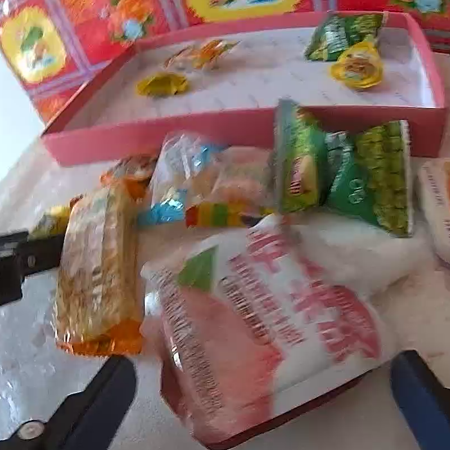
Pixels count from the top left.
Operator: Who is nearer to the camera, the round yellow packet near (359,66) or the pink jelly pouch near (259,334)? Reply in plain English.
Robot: Between the round yellow packet near (359,66) and the pink jelly pouch near (259,334), the lens is nearest to the pink jelly pouch.
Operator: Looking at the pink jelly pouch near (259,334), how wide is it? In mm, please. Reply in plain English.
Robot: From the image, the width of the pink jelly pouch near (259,334) is estimated at 64 millimetres.
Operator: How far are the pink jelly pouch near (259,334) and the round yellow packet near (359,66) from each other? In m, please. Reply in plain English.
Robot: The distance separating the pink jelly pouch near (259,334) and the round yellow packet near (359,66) is roughly 0.192 metres.
